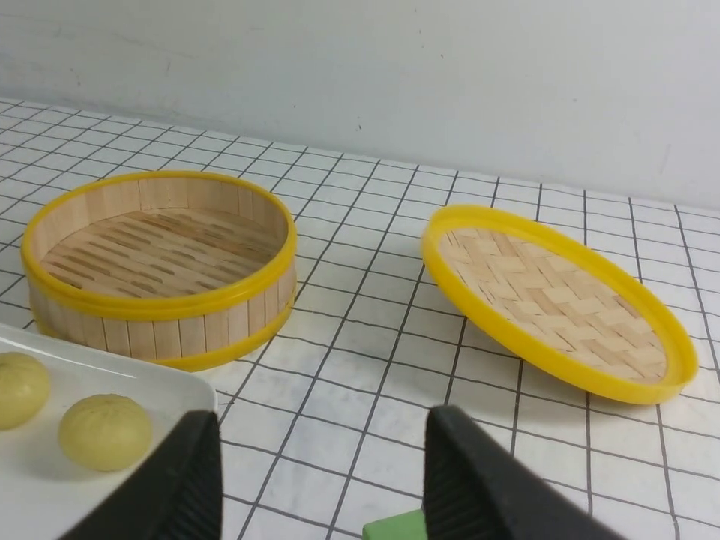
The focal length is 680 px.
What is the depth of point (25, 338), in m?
0.508
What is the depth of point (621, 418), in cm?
47.7
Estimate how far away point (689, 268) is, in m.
0.647
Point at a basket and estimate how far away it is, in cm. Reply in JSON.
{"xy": [160, 248], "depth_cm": 61.1}
